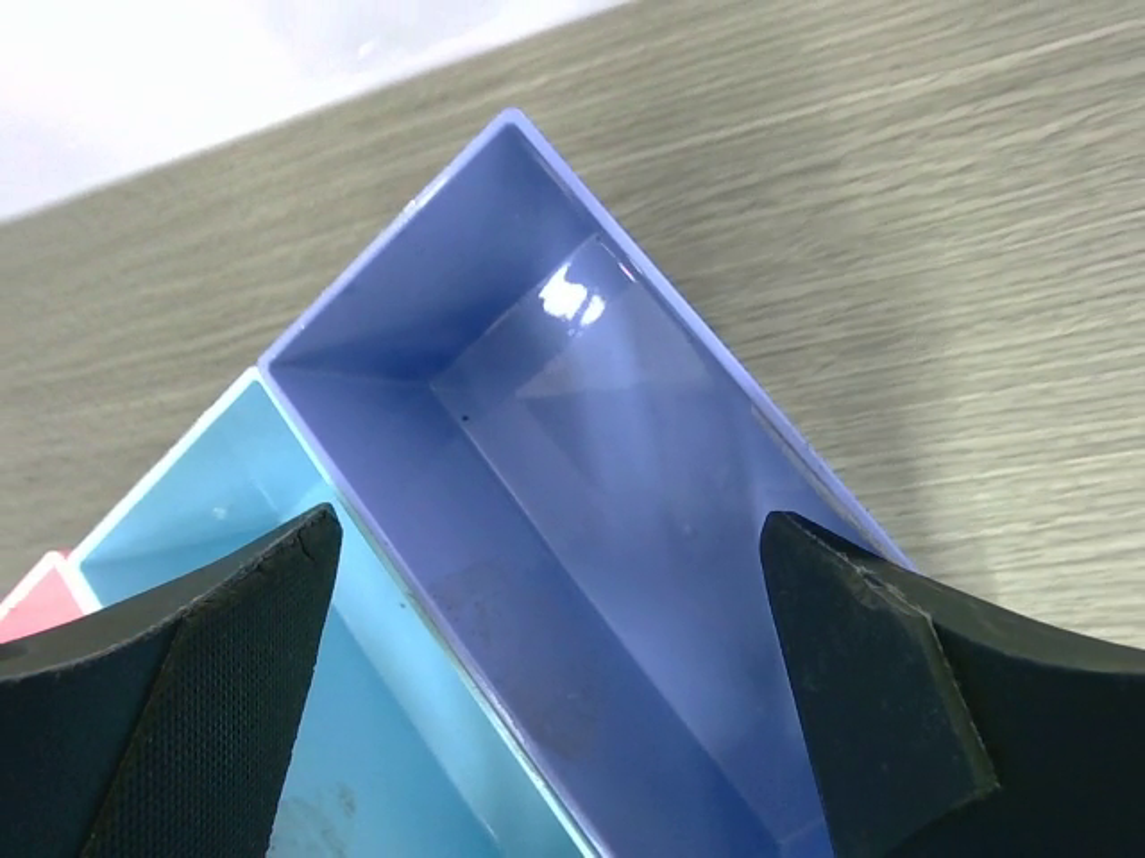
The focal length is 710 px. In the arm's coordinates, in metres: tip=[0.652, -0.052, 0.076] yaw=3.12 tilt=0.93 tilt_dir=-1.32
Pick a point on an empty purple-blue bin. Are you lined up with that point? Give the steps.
Empty purple-blue bin: at (591, 447)
Where the gripper would land if it went straight down: (618, 499)
Gap right in the image ≈ -0.007 m
Gap up in the image ≈ 0.015 m
Image right, in the arm's axes = (cos(yaw), sin(yaw)) = (cos(3.12), sin(3.12)) = (-1.000, 0.022)
Image up, in the arm's axes = (-sin(yaw), cos(yaw)) = (-0.022, -1.000)
Move = gap right * image right + gap up * image up = -0.007 * (-1.000, 0.022) + 0.015 * (-0.022, -1.000) = (0.007, -0.015) m
Target = tip + move = (0.652, -0.052) + (0.007, -0.015) = (0.659, -0.067) m
Distance to move = sqrt(0.007^2 + (-0.015)^2) = 0.017 m
Lined up (within 0.02 m)? 0.017 < 0.02, so yes
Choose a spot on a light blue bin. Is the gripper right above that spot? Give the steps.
Light blue bin: at (215, 538)
Where the gripper would land if it went straight down: (618, 499)
Gap right in the image ≈ -0.110 m
Gap up in the image ≈ -0.012 m
Image right, in the arm's axes = (cos(yaw), sin(yaw)) = (cos(3.12), sin(3.12)) = (-1.000, 0.022)
Image up, in the arm's axes = (-sin(yaw), cos(yaw)) = (-0.022, -1.000)
Move = gap right * image right + gap up * image up = -0.110 * (-1.000, 0.022) + (-0.012) * (-0.022, -1.000) = (0.110, 0.010) m
Target = tip + move = (0.652, -0.052) + (0.110, 0.010) = (0.762, -0.042) m
Distance to move = sqrt(0.110^2 + 0.010^2) = 0.110 m
Lined up (within 0.02 m)? 0.110 >= 0.02, so no
